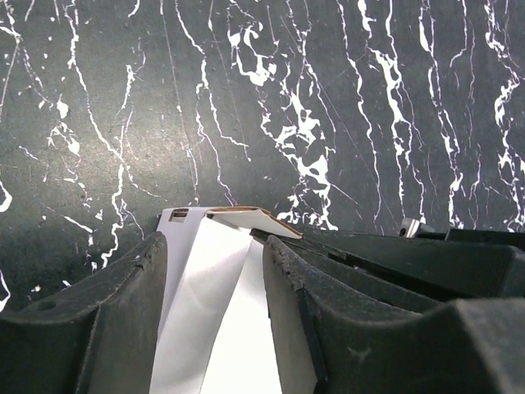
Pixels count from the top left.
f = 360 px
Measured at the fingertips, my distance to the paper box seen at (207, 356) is 5 cm.
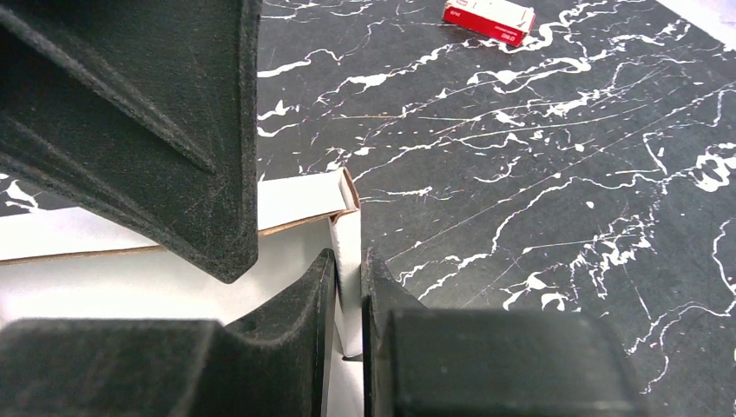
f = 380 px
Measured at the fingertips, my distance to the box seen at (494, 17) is 27 cm.
